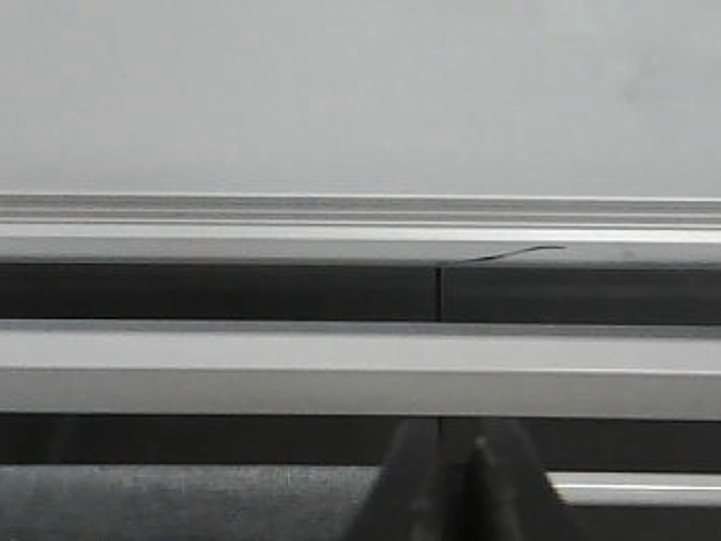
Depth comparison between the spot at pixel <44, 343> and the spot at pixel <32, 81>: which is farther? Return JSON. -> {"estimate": "spot at pixel <44, 343>"}
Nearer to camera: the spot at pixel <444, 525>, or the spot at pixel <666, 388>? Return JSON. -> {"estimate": "spot at pixel <444, 525>"}
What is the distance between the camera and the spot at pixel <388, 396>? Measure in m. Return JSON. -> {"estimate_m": 0.295}
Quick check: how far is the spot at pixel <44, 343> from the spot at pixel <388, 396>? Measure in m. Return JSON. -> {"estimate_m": 0.097}
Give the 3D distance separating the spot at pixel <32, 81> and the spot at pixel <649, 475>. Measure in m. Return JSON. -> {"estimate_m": 0.216}
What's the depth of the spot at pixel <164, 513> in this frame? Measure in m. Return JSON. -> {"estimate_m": 0.340}
